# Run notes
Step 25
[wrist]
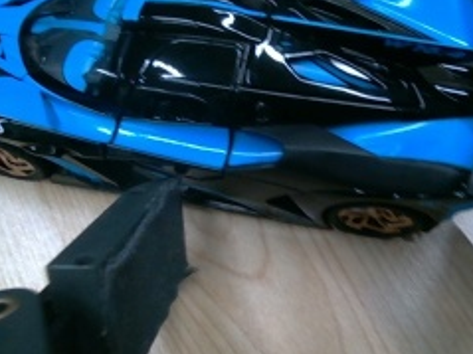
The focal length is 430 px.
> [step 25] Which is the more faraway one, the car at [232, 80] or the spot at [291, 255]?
spot at [291, 255]
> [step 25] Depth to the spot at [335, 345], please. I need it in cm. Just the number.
9.5
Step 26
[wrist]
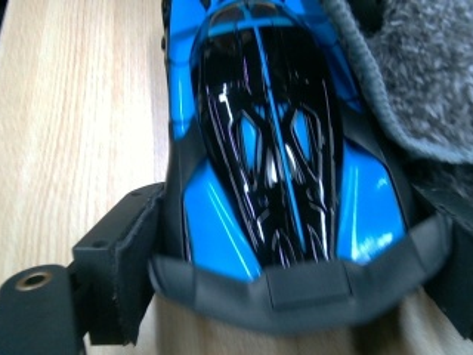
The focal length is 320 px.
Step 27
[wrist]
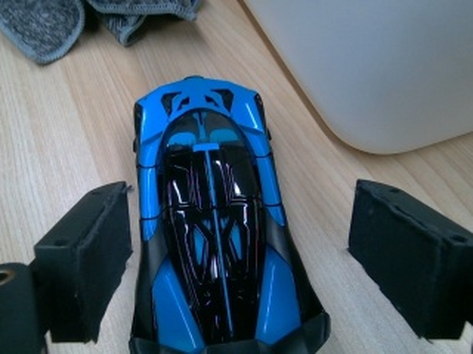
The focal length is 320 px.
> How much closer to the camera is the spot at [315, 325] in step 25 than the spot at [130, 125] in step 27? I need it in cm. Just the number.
8.6
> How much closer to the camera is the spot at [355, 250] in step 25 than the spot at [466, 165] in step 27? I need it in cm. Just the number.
8.6
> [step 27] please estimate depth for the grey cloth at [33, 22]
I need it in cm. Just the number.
20.1
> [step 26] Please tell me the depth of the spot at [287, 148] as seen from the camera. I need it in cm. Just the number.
7.6
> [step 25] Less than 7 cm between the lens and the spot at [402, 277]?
No
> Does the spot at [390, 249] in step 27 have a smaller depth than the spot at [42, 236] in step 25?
Yes
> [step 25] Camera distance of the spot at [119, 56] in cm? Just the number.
8.9
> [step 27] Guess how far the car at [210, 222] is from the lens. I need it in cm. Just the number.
12.8
